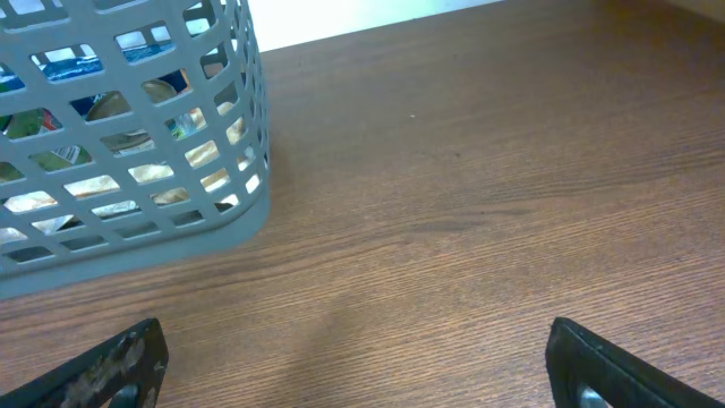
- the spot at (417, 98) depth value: 42 centimeters
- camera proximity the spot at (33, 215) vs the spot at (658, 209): the spot at (33, 215)
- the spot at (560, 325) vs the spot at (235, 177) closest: the spot at (560, 325)
